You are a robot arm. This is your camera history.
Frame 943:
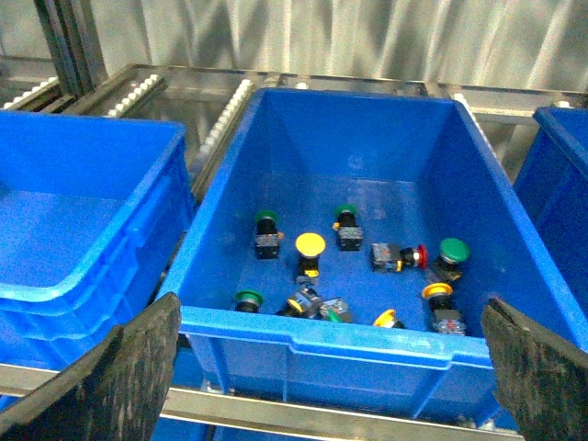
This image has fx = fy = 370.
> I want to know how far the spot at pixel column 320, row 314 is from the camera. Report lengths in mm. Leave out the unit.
471
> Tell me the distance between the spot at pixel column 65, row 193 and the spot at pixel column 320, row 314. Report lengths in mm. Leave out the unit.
531
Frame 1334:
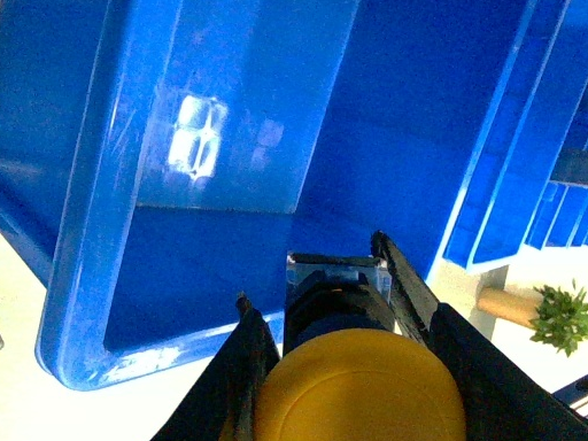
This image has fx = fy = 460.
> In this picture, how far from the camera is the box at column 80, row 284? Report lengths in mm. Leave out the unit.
147
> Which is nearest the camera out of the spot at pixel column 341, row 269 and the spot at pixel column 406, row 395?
spot at pixel column 406, row 395
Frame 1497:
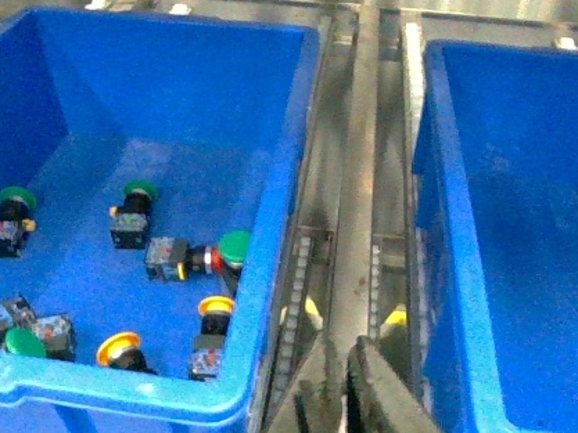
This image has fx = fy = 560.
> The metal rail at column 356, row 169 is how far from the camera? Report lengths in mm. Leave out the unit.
626
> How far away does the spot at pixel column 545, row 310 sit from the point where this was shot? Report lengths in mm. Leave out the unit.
559
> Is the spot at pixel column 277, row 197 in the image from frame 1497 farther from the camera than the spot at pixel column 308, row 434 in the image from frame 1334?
yes
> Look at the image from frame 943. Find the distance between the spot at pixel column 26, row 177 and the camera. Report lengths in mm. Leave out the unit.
661
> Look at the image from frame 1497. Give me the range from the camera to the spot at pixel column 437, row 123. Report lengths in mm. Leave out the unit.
518
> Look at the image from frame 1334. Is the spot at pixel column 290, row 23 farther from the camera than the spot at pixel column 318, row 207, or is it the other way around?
spot at pixel column 318, row 207
